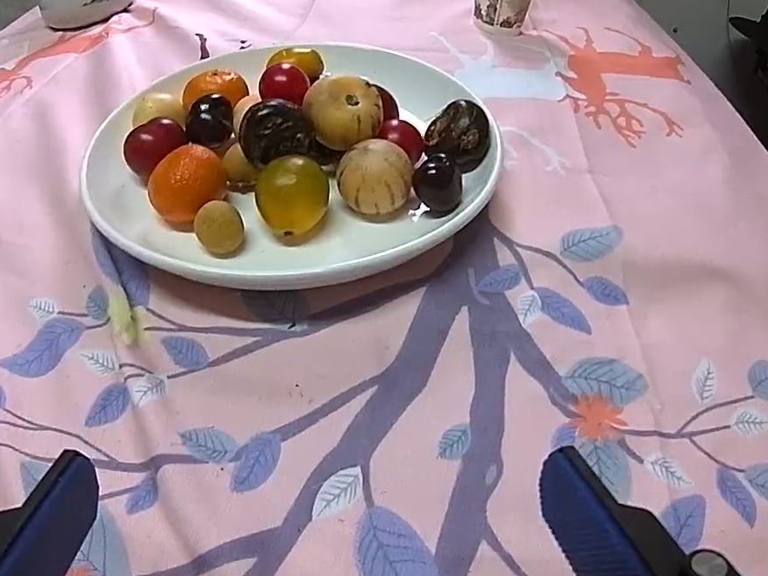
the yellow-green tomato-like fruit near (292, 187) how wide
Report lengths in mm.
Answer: Approx. 39 mm
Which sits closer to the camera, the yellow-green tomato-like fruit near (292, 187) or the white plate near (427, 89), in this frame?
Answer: The yellow-green tomato-like fruit
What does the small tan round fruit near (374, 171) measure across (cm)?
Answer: Approx. 4.0 cm
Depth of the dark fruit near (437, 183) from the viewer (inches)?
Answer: Approx. 10.7 in
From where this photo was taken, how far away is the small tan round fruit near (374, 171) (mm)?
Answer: Approx. 271 mm
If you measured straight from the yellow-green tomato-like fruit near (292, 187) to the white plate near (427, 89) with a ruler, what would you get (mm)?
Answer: Approx. 158 mm
